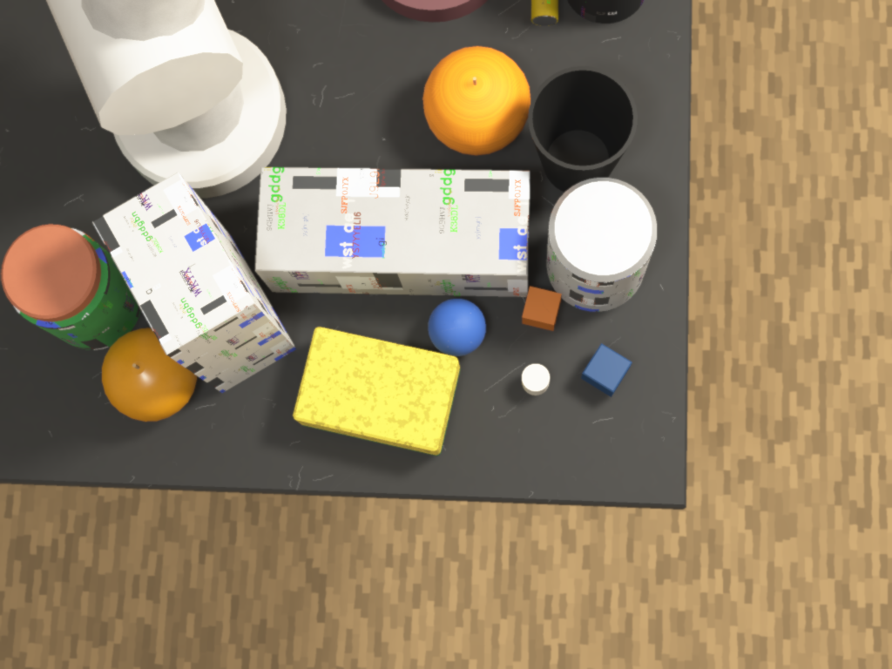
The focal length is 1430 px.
closer to camera (the block at [541, 308] vs the surface at [113, 570]):
the block at [541, 308]
range the surface at [113, 570] to the surface at [535, 559]:
55.7 centimeters
depth of the can at [599, 243]:
97.5 centimeters
depth at the sponge at [377, 391]:
103.6 centimeters
range the surface at [183, 148] to the cube at [606, 370]:
35.7 centimeters
farther of the cube at [606, 370] and the surface at [535, 559]:
the surface at [535, 559]
the surface at [183, 148] camera distance:
107.6 centimeters
the surface at [56, 316] z distance from camera:
98.3 centimeters
